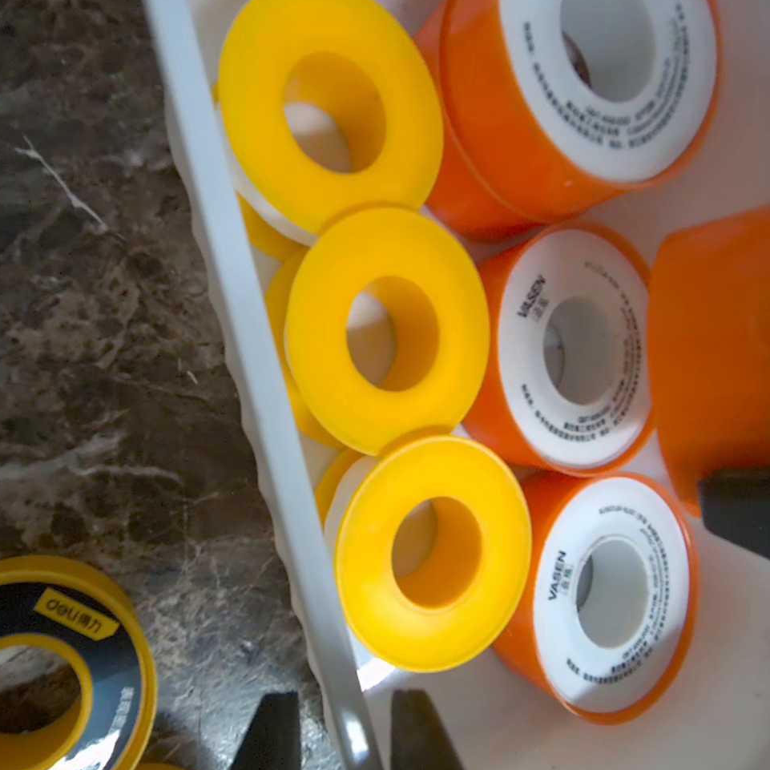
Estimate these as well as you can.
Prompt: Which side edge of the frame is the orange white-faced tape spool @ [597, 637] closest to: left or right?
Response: right

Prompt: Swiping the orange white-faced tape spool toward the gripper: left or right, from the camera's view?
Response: left

